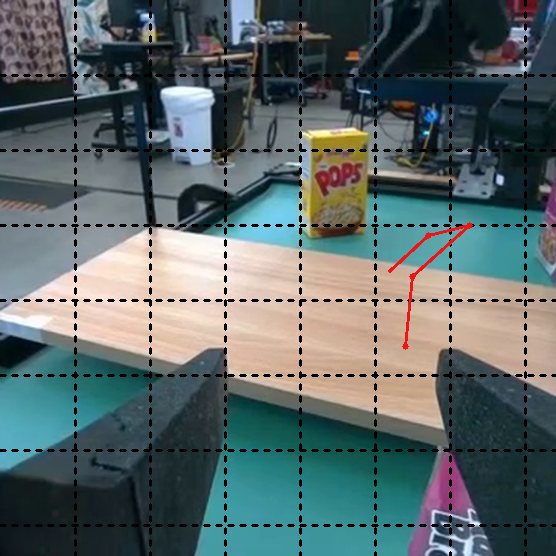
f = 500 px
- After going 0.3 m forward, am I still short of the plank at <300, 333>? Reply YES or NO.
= NO
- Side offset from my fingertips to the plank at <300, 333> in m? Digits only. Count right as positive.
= -0.003
